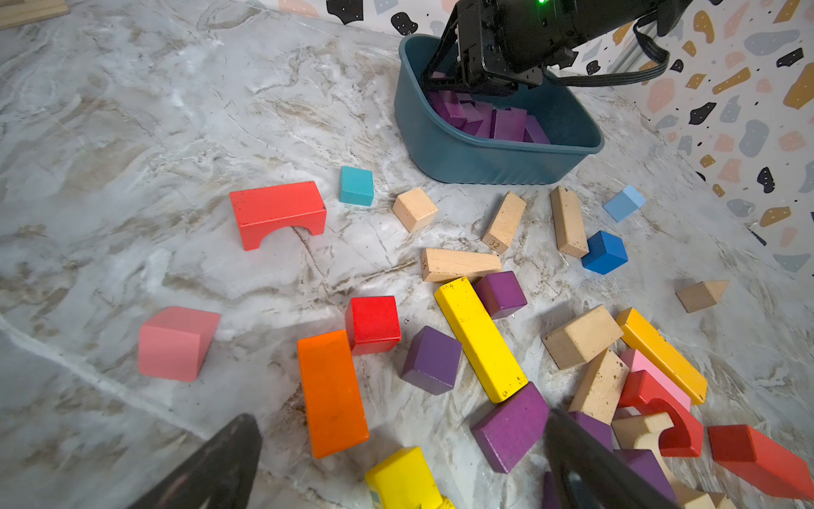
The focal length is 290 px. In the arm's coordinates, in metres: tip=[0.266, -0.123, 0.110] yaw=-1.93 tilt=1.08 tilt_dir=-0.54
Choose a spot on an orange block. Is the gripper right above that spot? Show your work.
Orange block: at (335, 410)
Where the gripper would land: (363, 438)
Offset right in the image ≈ -0.016 m
Offset up in the image ≈ 0.012 m
Image right, in the arm's axes = (cos(yaw), sin(yaw)) = (cos(-1.93), sin(-1.93)) = (-0.352, -0.936)
Image up, in the arm's axes = (-sin(yaw), cos(yaw)) = (0.936, -0.352)
Move = offset right * image right + offset up * image up = -0.016 * (-0.352, -0.936) + 0.012 * (0.936, -0.352) = (0.017, 0.011) m
Target = tip + move = (0.266, -0.123) + (0.017, 0.011) = (0.283, -0.112) m
Distance to move = sqrt(0.017^2 + 0.011^2) = 0.02025 m
Lined up (within 0.02 m)? 0.02025 >= 0.02, so no
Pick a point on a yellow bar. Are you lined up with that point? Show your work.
Yellow bar: at (496, 366)
Where the gripper would land: (363, 438)
Offset right in the image ≈ 0.097 m
Offset up in the image ≈ 0.045 m
Image right, in the arm's axes = (cos(yaw), sin(yaw)) = (cos(-1.93), sin(-1.93)) = (-0.352, -0.936)
Image up, in the arm's axes = (-sin(yaw), cos(yaw)) = (0.936, -0.352)
Move = offset right * image right + offset up * image up = 0.097 * (-0.352, -0.936) + 0.045 * (0.936, -0.352) = (0.008, -0.107) m
Target = tip + move = (0.266, -0.123) + (0.008, -0.107) = (0.274, -0.230) m
Distance to move = sqrt(0.008^2 + (-0.107)^2) = 0.107 m
Lined up (within 0.02 m)? 0.107 >= 0.02, so no
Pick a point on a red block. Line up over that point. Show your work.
Red block: at (269, 209)
Where the gripper would land: (363, 438)
Offset right in the image ≈ -0.074 m
Offset up in the image ≈ 0.123 m
Image right, in the arm's axes = (cos(yaw), sin(yaw)) = (cos(-1.93), sin(-1.93)) = (-0.352, -0.936)
Image up, in the arm's axes = (-sin(yaw), cos(yaw)) = (0.936, -0.352)
Move = offset right * image right + offset up * image up = -0.074 * (-0.352, -0.936) + 0.123 * (0.936, -0.352) = (0.141, 0.026) m
Target = tip + move = (0.266, -0.123) + (0.141, 0.026) = (0.407, -0.097) m
Distance to move = sqrt(0.141^2 + 0.026^2) = 0.143 m
Lined up before the move (within 0.02 m)? 0.143 >= 0.02, so no
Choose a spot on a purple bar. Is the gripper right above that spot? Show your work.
Purple bar: at (510, 430)
Where the gripper would land: (363, 438)
Offset right in the image ≈ 0.101 m
Offset up in the image ≈ 0.007 m
Image right, in the arm's axes = (cos(yaw), sin(yaw)) = (cos(-1.93), sin(-1.93)) = (-0.352, -0.936)
Image up, in the arm's axes = (-sin(yaw), cos(yaw)) = (0.936, -0.352)
Move = offset right * image right + offset up * image up = 0.101 * (-0.352, -0.936) + 0.007 * (0.936, -0.352) = (-0.029, -0.097) m
Target = tip + move = (0.266, -0.123) + (-0.029, -0.097) = (0.237, -0.220) m
Distance to move = sqrt((-0.029)^2 + (-0.097)^2) = 0.101 m
Lined up (within 0.02 m)? 0.101 >= 0.02, so no
